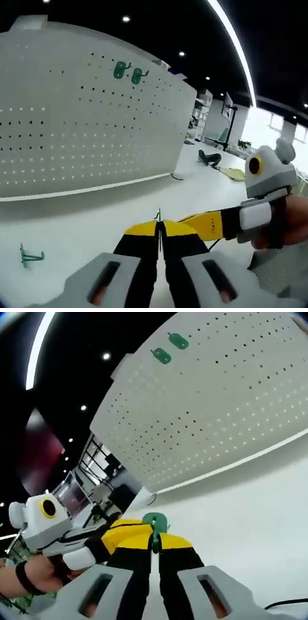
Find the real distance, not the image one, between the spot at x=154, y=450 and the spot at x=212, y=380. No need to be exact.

252 millimetres.

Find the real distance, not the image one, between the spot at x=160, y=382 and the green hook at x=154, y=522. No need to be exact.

282 millimetres.

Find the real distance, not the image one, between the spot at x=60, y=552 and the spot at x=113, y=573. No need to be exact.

94 millimetres.

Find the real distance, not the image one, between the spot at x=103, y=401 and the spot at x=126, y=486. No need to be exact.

2341 millimetres.

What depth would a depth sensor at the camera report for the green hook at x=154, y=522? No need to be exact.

124 millimetres.

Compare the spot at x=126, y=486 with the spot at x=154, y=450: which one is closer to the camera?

The spot at x=154, y=450.

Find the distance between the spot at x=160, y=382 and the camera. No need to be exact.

264 millimetres.

